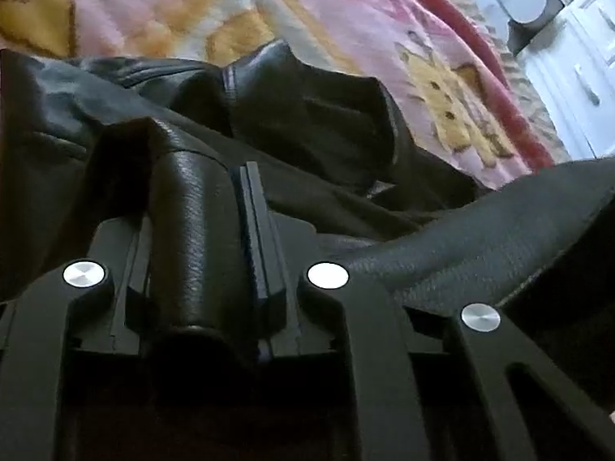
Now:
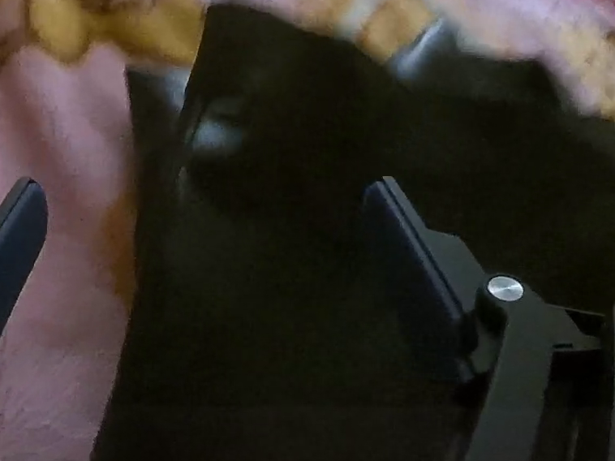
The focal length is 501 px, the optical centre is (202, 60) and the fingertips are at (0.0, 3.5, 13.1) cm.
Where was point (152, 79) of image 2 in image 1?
[20, 64]
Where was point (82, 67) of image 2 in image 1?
out of view
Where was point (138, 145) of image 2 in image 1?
[4, 117]
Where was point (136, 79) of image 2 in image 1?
[7, 62]
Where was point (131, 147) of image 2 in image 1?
out of view
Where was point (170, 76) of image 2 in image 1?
[35, 62]
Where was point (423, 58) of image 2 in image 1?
[257, 72]
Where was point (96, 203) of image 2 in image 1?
out of view
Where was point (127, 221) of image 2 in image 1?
out of view
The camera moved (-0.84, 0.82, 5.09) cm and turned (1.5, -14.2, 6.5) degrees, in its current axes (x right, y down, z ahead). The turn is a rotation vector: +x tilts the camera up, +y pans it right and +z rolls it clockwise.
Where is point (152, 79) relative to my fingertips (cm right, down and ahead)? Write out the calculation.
In image 1: (20, 64)
Lens distortion: too large to triangulate
Depth ≈ 23.3 cm
Right of the camera = (x − centre x) × depth / focal length = (152 − 202) × 23.3 / 501 = -2.3 cm
Down from the camera = (y − centre y) × depth / focal length = (79 − 60) × 23.3 / 501 = 0.9 cm
From the fingertips = (right, down, depth) − fingertips = (-2.3, 0.9, 23.3) − (0.0, 3.5, 13.1) = (-2.3, -2.6, 10.2) cm
Would the fingertips close on that exact spot? no
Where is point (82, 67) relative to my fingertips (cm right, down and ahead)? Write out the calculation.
In image 1: out of view, so can't triangulate
Depth ≈ 24.7 cm
Right of the camera = (x − centre x) × depth / focal length = (82 − 202) × 24.7 / 501 = -5.9 cm
Down from the camera = (y − centre y) × depth / focal length = (67 − 60) × 24.7 / 501 = 0.3 cm
From the fingertips = (right, down, depth) − fingertips = (-5.9, 0.3, 24.7) − (0.0, 3.5, 13.1) = (-5.9, -3.2, 11.6) cm
Would the fingertips close on that exact spot? no
